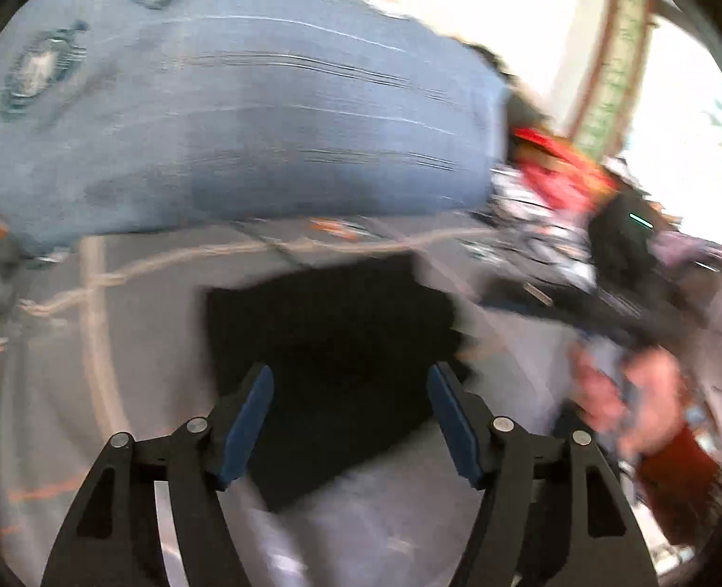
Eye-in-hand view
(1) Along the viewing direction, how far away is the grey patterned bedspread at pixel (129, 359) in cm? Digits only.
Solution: 17.9
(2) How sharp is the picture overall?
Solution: Much of the scene is blurry, while the gripper's jaws in the foreground look sharper.
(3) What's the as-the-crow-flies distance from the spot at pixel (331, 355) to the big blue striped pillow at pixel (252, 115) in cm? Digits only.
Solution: 33.7
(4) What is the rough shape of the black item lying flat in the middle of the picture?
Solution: Roughly rectangular, with uneven edges
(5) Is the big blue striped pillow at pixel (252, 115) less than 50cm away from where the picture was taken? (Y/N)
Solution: Y
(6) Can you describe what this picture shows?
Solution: A gripper's two jaws reach toward a black item on a grey patterned cover, with a big blue pillow behind it and a person's hand holding a dark device on the right.
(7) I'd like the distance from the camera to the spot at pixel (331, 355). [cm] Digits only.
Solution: 25.5
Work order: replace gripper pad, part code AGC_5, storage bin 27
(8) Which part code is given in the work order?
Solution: AGC_5
